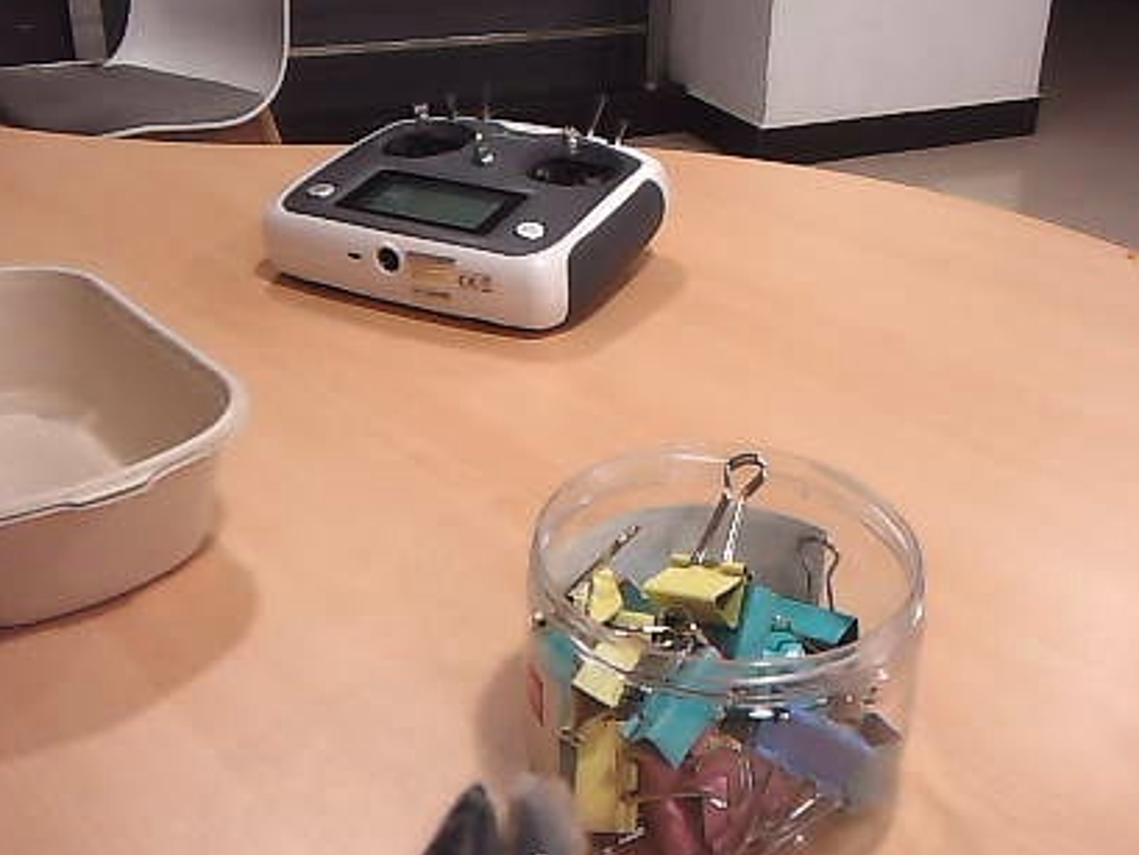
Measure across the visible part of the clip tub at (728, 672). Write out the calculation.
Actual size ≈ 9.1 cm
Edge pixels: (530, 678), (914, 678)
Size in the image = 914 − 530 = 384 px
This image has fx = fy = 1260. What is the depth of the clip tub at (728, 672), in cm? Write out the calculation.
Distance = focal length × actual size / size in the image = 1260 × 9.1 / 384 = 29.9 cm
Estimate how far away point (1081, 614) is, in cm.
39.9
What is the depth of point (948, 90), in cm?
359.5
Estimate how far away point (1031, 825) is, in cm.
31.9
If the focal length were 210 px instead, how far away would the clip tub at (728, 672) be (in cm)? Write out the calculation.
Distance = focal length × actual size / size in the image = 210 × 9.1 / 384 = 5.0 cm
